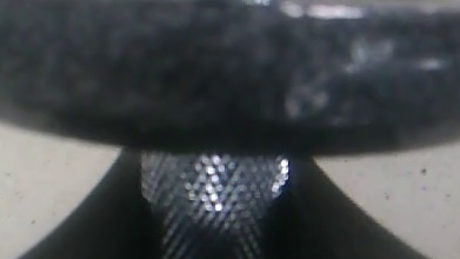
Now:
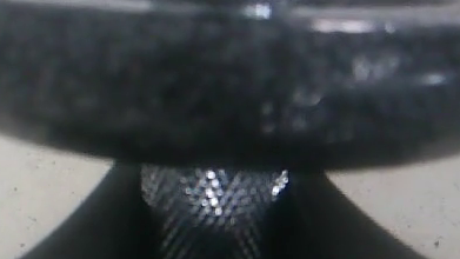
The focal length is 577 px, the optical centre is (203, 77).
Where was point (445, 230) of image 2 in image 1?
[436, 151]
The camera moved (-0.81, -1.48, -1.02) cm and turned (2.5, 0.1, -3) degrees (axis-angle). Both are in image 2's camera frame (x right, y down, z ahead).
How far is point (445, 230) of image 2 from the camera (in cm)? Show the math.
In image 1: (436, 151)
Lens distortion: small
Corrected for the turn = (436, 151) rotated by (-2.5, -0.1, 3) degrees = (432, 189)
Disparity in y = 189 − 230 = -41 px
Pixels from centre = 189 − 77 = 112 px
Depth = (focal length × move down − pixels from centre × move ahead) / disparity = (577 × (-1.48) − 112 × (-1.02)) / (-41) = (-853.96 − (-114.24)) / (-41) = -739.72 / (-41) = 18.0 cm
